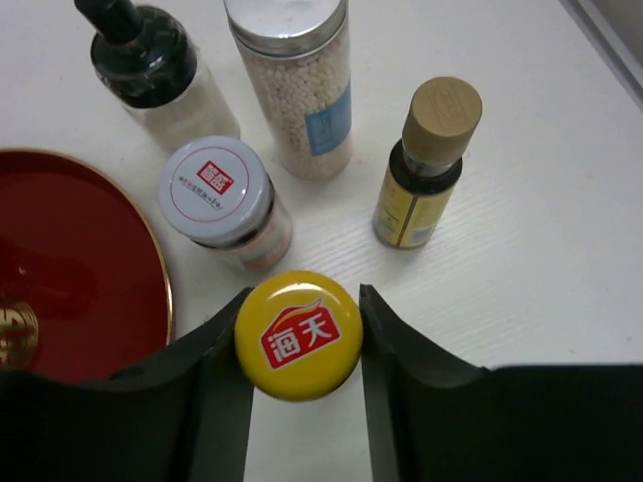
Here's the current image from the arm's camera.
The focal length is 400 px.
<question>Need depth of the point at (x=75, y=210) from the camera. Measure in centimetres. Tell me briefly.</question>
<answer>Approximately 32.0 cm.</answer>
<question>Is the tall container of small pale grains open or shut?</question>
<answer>Shut, with its lid on.</answer>
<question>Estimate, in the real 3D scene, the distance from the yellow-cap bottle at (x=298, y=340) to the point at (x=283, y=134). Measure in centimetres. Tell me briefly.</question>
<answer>About 18.3 cm, straight-line.</answer>
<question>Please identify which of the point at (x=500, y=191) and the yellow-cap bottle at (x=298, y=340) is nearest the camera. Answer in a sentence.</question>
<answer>The yellow-cap bottle at (x=298, y=340) is closer to the camera.</answer>
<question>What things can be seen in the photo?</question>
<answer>There are several capped bottles and jars, part of a dark red round object, and a black gripper on a white surface.</answer>
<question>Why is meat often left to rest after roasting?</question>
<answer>Resting helps the meat keep more of its juices when it is cut.</answer>
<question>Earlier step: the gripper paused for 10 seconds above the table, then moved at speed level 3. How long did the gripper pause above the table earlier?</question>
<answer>It paused for 10 seconds.</answer>
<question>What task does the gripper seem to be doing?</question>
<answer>Grasping a capped bottle</answer>
